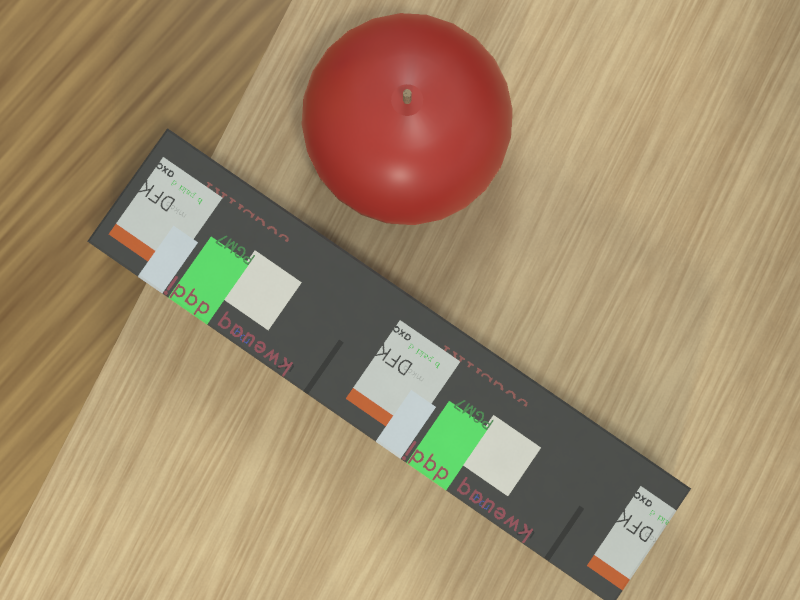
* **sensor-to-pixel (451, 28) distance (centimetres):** 50.1
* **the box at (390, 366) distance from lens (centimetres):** 50.3
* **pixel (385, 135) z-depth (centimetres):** 48.5
